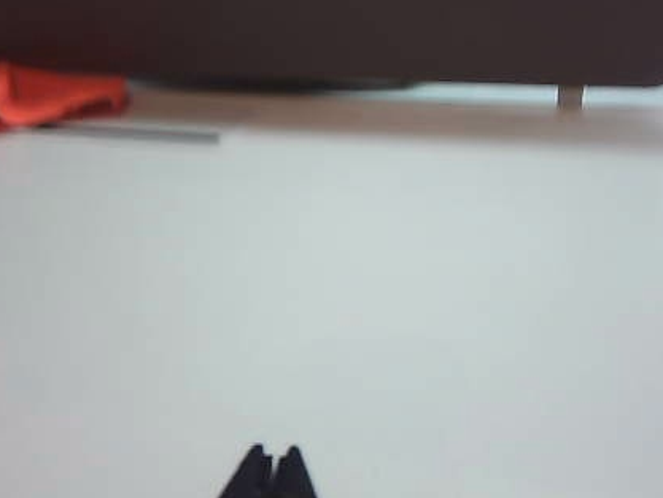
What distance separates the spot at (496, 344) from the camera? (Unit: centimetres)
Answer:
About 39.5 cm.
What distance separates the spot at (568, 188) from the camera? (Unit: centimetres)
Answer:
About 55.2 cm.
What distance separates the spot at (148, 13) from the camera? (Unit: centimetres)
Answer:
About 77.5 cm.
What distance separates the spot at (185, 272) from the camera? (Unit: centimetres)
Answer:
About 48.5 cm.
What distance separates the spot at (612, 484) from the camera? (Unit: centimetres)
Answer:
About 31.1 cm.
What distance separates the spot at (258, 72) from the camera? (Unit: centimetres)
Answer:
About 77.6 cm.
